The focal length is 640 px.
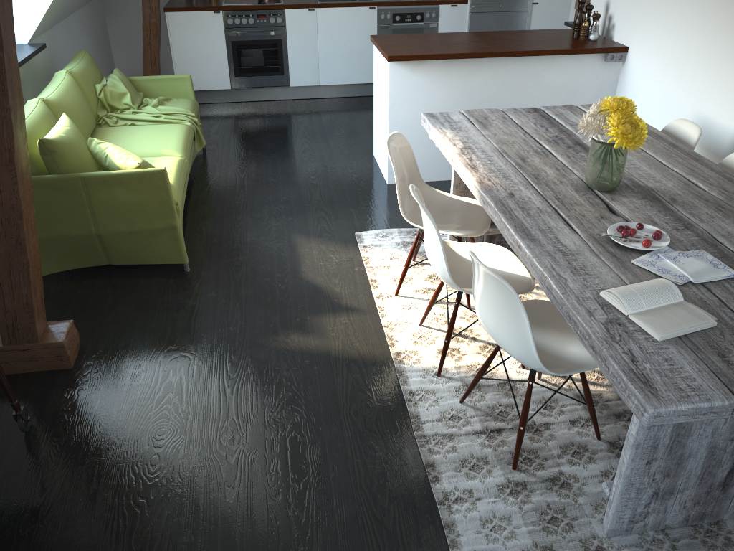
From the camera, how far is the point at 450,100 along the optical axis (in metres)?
4.40

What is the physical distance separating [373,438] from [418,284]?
3.79 feet

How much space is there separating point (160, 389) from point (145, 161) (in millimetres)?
1302

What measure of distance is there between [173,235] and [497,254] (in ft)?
5.77

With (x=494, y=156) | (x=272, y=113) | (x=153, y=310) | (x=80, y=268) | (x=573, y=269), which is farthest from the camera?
(x=272, y=113)

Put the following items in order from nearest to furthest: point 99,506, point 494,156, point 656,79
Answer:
point 99,506 < point 494,156 < point 656,79

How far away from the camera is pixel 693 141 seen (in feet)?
10.5

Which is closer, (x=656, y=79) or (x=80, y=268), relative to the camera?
(x=80, y=268)

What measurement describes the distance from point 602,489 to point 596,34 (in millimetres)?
3510

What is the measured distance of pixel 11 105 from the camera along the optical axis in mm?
2272

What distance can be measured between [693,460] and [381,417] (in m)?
1.13

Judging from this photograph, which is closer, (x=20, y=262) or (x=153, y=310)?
(x=20, y=262)

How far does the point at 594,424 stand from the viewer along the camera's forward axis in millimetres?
2432

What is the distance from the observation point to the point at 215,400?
2670 mm

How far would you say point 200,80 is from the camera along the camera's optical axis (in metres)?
6.27

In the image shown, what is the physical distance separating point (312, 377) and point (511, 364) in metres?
0.89

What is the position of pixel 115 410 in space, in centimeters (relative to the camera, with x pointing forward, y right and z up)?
(262, -104, -56)

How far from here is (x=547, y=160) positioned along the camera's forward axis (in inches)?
113

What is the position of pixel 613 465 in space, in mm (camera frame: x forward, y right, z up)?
(2353, 914, -705)

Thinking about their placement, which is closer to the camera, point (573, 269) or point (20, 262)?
point (573, 269)

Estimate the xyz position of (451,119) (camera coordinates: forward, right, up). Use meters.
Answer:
(3.41, 0.45, 0.84)

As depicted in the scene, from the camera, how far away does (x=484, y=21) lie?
6370mm

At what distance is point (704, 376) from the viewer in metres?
1.59
